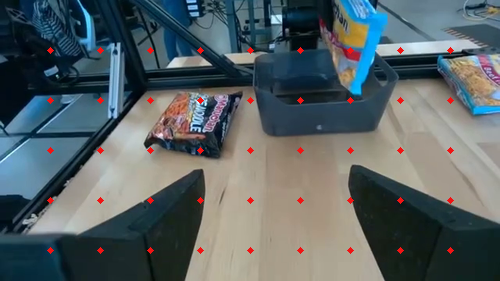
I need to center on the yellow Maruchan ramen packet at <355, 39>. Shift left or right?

right

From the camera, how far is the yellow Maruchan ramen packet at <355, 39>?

27.0 cm

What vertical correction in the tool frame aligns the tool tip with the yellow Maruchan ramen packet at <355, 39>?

up by 6.2 cm

